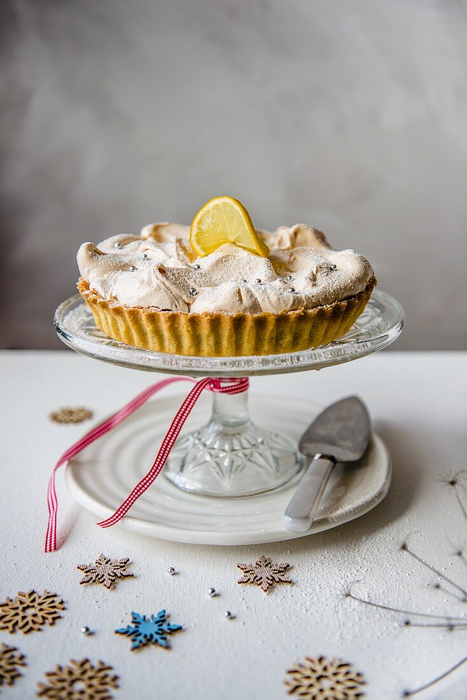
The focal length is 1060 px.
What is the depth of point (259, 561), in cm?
77.7
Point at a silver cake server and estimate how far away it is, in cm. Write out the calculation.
Location: (326, 454)
Edge pixels: (287, 529), (356, 398)
Size in pixels = √((356 − 287)² + (529 − 398)²) = 148 px
Physical size ≈ 12.6 cm
Depth = focal length × physical size / size in pixels = 1060 × 12.6 / 148 = 90.2 cm
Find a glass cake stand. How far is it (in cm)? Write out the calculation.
Location: (230, 420)
Edge pixels: (68, 345), (398, 334)
Size in pixels = √((398 − 68)² + (345 − 334)²) = 330 px
Physical size ≈ 27.7 cm
Depth = focal length × physical size / size in pixels = 1060 × 27.7 / 330 = 89.0 cm
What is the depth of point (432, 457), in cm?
92.7
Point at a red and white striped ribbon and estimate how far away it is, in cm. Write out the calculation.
Location: (161, 452)
Edge pixels: (44, 547), (247, 378)
Size in pixels = √((247 − 44)² + (547 − 378)²) = 264 px
Physical size ≈ 21.9 cm
Depth = focal length × physical size / size in pixels = 1060 × 21.9 / 264 = 87.9 cm
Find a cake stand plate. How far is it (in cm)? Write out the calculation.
Location: (207, 511)
Edge pixels: (67, 475), (389, 483)
Size in pixels = √((389 − 67)² + (483 − 475)²) = 322 px
Physical size ≈ 25.9 cm
Depth = focal length × physical size / size in pixels = 1060 × 25.9 / 322 = 85.3 cm
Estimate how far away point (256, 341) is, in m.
0.809
